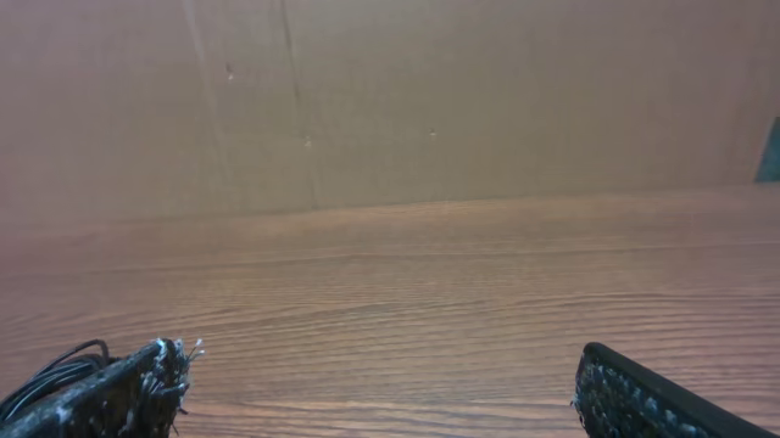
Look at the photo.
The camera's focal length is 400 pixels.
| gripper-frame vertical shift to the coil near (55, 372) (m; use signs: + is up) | -0.201 |
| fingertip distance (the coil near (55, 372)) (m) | 0.404 |
